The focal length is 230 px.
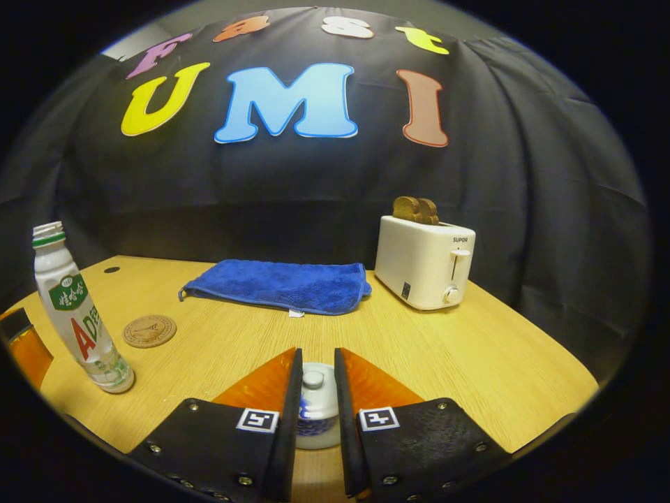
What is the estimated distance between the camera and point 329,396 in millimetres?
104

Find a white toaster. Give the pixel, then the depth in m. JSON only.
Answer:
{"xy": [425, 270], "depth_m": 0.365}

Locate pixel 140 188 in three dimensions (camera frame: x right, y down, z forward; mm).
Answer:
(-577, -224, 459)

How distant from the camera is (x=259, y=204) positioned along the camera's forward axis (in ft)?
1.771

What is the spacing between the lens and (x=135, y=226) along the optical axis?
497 millimetres

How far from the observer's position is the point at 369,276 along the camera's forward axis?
57.5 cm

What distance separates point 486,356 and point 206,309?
18.05 inches

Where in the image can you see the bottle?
[77,314]

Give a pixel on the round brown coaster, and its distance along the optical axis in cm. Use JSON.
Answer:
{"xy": [149, 330], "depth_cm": 22.3}

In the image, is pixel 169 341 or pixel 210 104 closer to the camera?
pixel 169 341

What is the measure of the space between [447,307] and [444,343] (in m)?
0.138

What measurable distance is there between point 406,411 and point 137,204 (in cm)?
78.9

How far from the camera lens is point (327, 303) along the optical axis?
1.228 ft

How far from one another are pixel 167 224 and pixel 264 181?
0.329 m

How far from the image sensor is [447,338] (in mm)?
290

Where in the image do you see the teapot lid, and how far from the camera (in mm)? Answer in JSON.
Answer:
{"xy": [313, 380], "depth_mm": 109}

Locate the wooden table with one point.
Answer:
[492, 363]

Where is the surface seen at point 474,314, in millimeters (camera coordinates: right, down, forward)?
(275, 133, 360)

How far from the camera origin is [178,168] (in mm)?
470

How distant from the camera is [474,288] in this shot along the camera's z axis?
1.613 ft

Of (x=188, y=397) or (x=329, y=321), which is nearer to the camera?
(x=188, y=397)

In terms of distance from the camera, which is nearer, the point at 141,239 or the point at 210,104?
the point at 210,104

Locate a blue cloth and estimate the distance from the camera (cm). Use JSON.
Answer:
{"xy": [283, 284], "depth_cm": 41.4}
